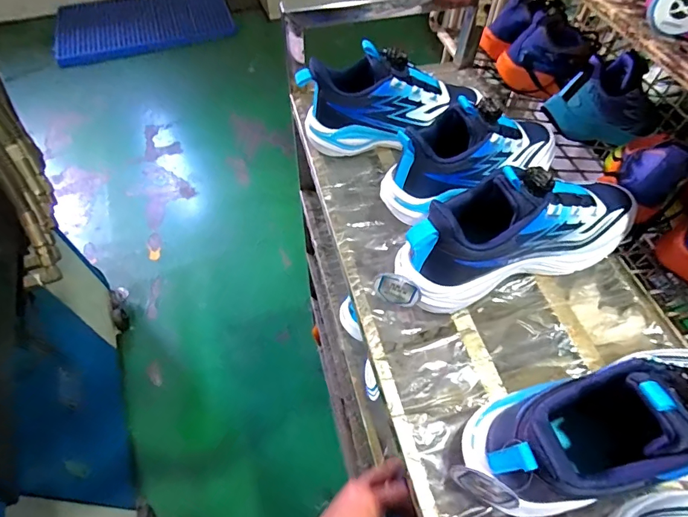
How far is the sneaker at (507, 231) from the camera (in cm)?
41.9
